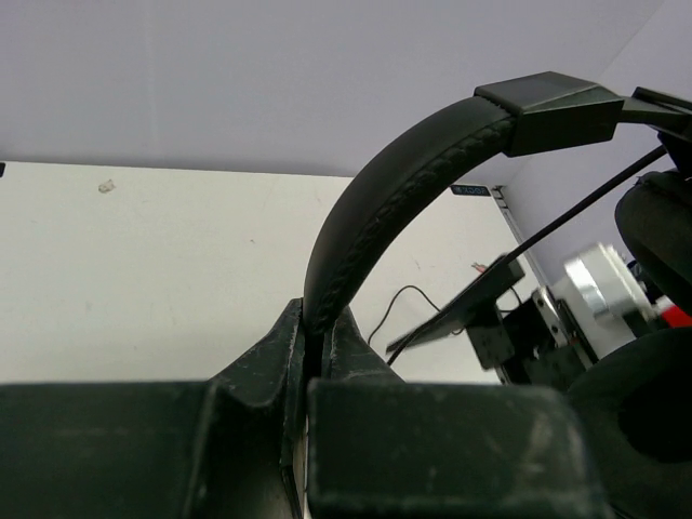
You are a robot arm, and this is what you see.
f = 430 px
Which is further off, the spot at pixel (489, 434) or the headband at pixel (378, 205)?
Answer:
the headband at pixel (378, 205)
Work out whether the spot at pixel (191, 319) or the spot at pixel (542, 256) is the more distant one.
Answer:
the spot at pixel (542, 256)
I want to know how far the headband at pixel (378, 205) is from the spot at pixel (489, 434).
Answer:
7.1 cm
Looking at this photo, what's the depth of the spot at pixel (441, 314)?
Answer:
33.3 cm
